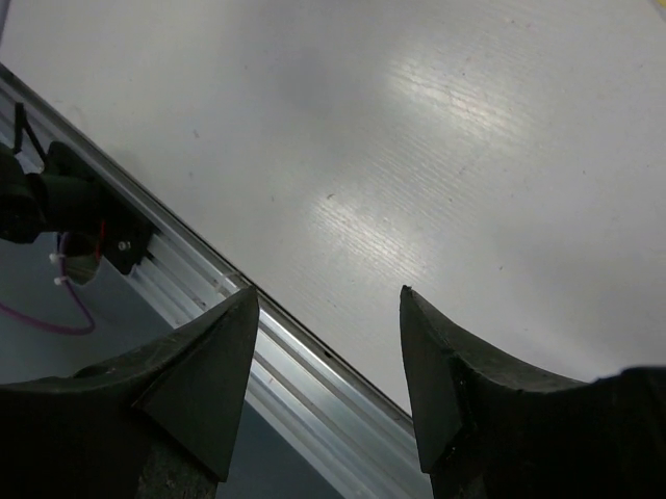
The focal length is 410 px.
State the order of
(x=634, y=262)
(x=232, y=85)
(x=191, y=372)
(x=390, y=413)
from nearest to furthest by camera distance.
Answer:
(x=191, y=372), (x=634, y=262), (x=390, y=413), (x=232, y=85)

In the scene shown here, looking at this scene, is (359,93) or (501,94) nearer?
(501,94)

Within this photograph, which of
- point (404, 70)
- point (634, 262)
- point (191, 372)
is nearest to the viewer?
point (191, 372)

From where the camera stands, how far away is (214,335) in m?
0.100

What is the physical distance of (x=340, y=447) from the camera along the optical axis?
35.1 centimetres

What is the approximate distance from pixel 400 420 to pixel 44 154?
0.522 meters

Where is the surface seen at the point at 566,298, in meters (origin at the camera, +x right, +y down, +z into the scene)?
(0.150, 0.034, 0.270)

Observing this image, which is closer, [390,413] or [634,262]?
[634,262]

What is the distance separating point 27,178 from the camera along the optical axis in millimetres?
404

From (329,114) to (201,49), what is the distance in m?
0.163

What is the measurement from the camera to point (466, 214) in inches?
11.63

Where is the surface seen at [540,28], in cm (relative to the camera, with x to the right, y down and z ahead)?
(13.2, -14.5, 26.8)

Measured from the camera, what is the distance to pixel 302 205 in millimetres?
356

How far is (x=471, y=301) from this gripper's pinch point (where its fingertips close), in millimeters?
180

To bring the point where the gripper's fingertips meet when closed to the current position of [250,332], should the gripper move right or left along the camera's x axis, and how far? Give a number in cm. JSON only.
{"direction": "left", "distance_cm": 2.5}

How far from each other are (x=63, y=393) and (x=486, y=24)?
320 millimetres

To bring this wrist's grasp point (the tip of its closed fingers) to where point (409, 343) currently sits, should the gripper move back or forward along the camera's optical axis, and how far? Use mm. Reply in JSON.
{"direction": "back", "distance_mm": 28}

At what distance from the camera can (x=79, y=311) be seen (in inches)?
19.80

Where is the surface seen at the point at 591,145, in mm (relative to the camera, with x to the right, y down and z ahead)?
(160, -65, 258)

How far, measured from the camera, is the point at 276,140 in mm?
364

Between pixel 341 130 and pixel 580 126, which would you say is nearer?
pixel 580 126

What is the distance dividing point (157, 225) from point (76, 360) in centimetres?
23.3

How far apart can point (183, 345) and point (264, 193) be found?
11.55 inches

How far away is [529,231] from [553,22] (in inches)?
5.40

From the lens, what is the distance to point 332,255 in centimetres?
34.6

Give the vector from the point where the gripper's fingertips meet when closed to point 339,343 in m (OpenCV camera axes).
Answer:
(0.004, 0.063, 0.198)

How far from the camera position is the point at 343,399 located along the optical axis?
1.140 ft
